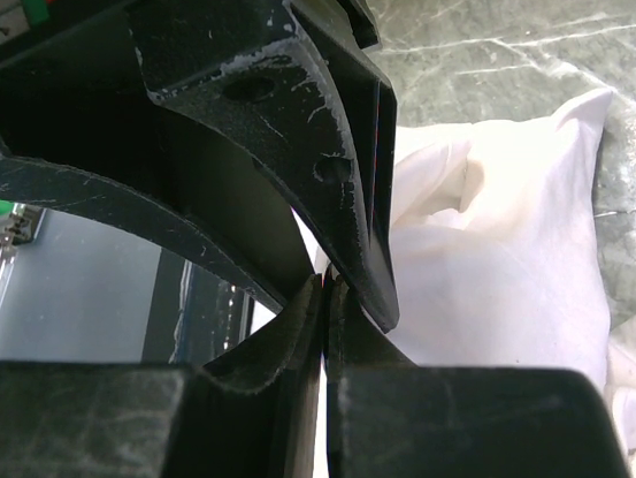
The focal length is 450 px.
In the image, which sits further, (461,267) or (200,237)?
(461,267)

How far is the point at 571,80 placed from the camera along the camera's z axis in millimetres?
297

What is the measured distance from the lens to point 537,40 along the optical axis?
12.66 inches

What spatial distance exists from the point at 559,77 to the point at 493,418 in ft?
1.10

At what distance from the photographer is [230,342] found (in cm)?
40.5

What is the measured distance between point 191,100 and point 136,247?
1.690ft

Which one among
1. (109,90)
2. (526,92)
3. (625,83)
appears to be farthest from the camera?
(526,92)

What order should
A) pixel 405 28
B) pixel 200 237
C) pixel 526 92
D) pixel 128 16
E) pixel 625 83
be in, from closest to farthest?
pixel 128 16
pixel 200 237
pixel 625 83
pixel 526 92
pixel 405 28

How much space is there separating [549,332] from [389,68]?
300 millimetres

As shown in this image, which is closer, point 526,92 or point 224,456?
point 224,456

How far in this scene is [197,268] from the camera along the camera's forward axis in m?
0.46

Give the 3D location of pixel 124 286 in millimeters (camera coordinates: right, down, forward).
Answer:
(-220, 54, 529)

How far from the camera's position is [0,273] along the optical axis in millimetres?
758

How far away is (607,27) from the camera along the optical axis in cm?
29.3

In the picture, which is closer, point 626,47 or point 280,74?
point 280,74

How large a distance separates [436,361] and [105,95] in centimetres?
13.8

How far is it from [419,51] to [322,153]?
1.128 feet

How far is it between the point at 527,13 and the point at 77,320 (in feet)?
1.89

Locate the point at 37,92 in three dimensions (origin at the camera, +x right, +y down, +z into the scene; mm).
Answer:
(-47, -25, 78)

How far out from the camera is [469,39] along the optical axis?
1.175 ft

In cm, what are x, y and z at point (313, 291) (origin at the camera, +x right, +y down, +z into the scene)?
(-0.1, 1.5, 12.6)

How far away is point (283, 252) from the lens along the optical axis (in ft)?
0.48

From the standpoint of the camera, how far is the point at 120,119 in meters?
0.10
